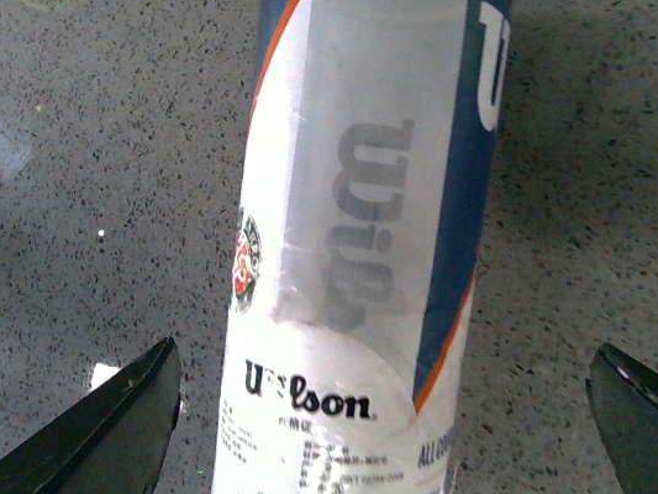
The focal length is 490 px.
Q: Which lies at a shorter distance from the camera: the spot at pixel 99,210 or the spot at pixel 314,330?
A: In this photo, of the spot at pixel 99,210 and the spot at pixel 314,330, the one closer to the camera is the spot at pixel 314,330.
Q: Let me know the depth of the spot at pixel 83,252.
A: The z-distance from the camera to the spot at pixel 83,252 is 23.9 cm.
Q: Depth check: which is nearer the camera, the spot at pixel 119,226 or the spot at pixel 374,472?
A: Of the spot at pixel 119,226 and the spot at pixel 374,472, nearest the camera position is the spot at pixel 374,472.
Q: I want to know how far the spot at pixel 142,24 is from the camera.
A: Along the camera's viewing axis, the spot at pixel 142,24 is 22.7 cm out.
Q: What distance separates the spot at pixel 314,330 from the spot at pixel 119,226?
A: A string stretched from the spot at pixel 314,330 to the spot at pixel 119,226 would measure 15.6 cm.
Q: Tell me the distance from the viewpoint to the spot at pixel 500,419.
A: The camera is separated from the spot at pixel 500,419 by 16.8 cm.
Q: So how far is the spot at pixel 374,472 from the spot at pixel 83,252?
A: Taking depth into account, the spot at pixel 374,472 and the spot at pixel 83,252 are 18.7 cm apart.
